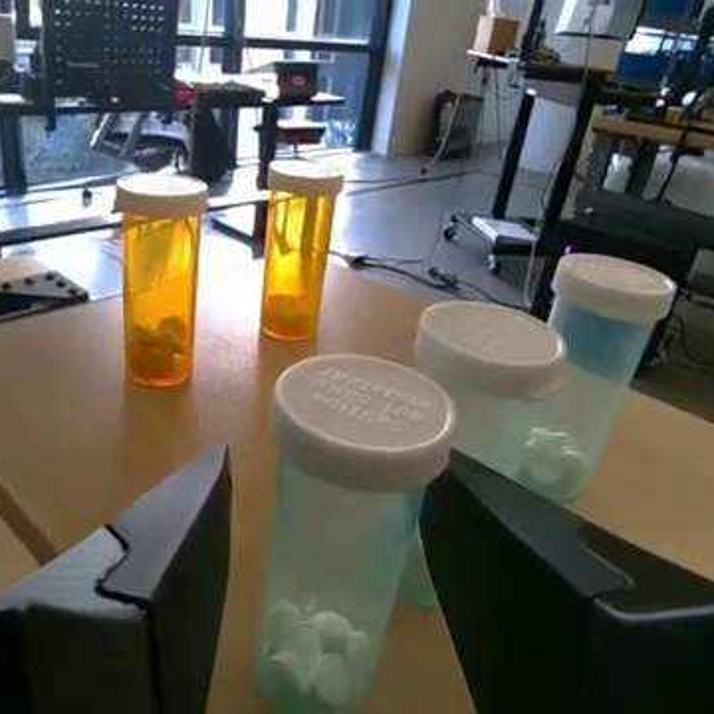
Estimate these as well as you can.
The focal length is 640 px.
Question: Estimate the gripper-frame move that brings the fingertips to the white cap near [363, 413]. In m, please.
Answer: Shift 0.00m to the right, 0.02m up and 0.02m back.

